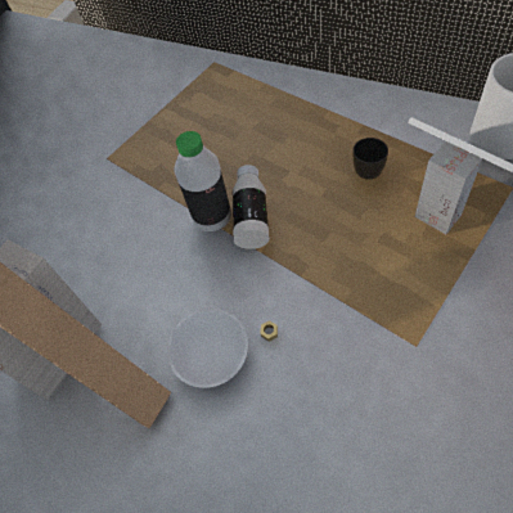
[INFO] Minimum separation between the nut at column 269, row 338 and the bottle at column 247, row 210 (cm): 11
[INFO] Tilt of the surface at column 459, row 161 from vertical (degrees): 90
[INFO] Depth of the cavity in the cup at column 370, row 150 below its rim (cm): 4
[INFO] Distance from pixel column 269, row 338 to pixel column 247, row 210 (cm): 16
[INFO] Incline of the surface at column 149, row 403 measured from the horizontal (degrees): 55
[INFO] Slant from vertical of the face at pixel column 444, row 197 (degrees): 0
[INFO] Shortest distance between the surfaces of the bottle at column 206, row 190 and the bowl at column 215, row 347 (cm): 12
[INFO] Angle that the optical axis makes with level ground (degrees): 59
